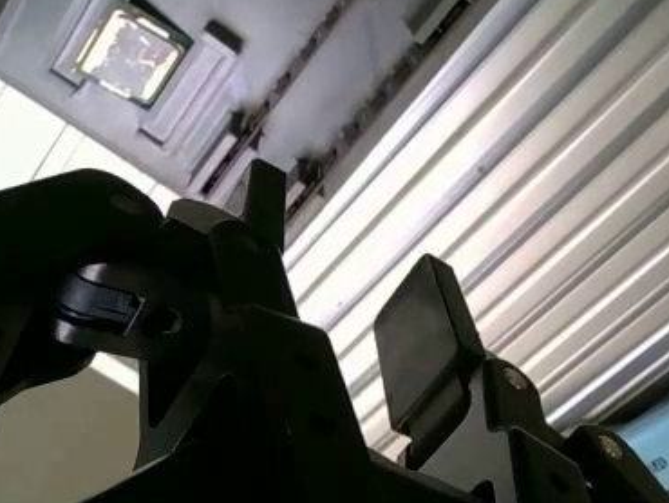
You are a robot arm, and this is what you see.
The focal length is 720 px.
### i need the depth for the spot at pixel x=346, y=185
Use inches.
13.4 inches

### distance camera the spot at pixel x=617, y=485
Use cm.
10.5 centimetres

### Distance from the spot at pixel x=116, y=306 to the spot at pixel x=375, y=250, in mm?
256 millimetres

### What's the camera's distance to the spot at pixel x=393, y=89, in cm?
30.2 centimetres

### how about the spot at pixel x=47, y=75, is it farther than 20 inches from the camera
no

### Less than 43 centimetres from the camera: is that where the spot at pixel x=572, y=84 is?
yes

